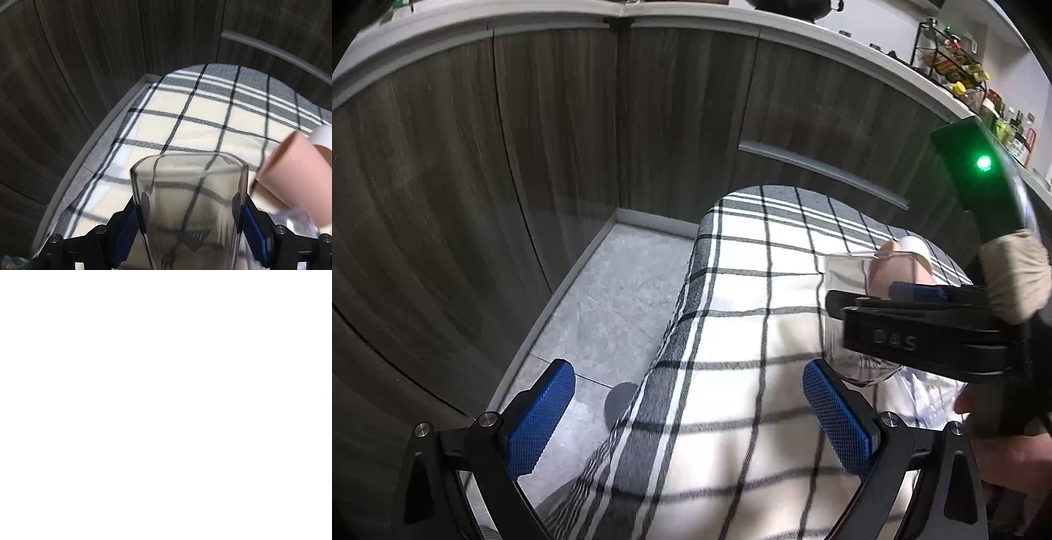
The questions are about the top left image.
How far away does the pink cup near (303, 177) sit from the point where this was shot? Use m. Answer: 0.111
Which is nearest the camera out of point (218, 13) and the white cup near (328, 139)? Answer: white cup near (328, 139)
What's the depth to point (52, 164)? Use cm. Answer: 54.1
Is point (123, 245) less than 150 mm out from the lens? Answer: Yes
